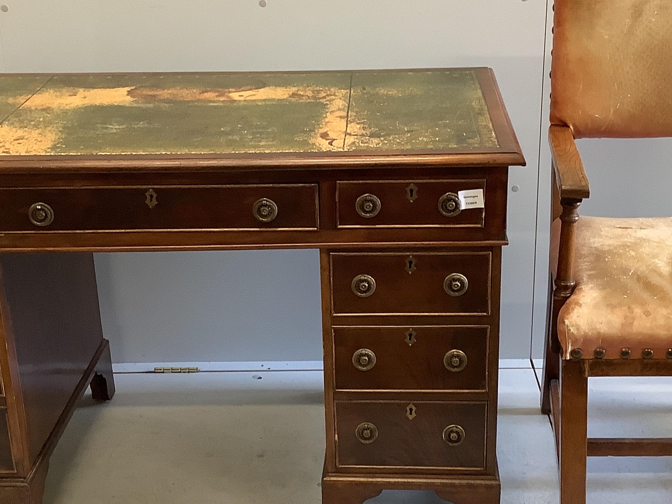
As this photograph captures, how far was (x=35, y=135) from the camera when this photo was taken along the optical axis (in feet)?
6.06

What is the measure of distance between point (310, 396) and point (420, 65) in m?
0.90

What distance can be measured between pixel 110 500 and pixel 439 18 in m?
1.34

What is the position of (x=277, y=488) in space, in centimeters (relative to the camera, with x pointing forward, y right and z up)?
(223, -13, -53)

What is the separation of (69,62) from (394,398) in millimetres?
1183

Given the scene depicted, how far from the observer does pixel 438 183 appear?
68.4 inches

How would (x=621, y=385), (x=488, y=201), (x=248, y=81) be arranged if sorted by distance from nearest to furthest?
(x=488, y=201) < (x=248, y=81) < (x=621, y=385)

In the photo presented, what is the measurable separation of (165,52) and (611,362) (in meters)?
1.30

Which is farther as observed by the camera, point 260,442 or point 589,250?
point 260,442

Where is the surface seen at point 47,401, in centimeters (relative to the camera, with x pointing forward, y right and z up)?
(213, -62, -32)

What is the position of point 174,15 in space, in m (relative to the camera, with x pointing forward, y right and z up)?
(2.37, -0.39, 0.57)

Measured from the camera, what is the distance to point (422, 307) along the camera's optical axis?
6.03 ft

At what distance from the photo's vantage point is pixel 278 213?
5.82 ft

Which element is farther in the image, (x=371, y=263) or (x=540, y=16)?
(x=540, y=16)

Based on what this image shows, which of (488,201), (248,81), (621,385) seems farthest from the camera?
(621,385)

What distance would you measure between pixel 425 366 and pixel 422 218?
302mm

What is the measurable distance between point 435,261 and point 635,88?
60 cm

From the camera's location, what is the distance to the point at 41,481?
2083 millimetres

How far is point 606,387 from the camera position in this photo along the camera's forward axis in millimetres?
2604

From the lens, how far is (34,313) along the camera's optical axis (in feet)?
6.77

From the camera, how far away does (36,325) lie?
2073 mm

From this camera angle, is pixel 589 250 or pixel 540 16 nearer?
pixel 589 250

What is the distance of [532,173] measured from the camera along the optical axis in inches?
97.5
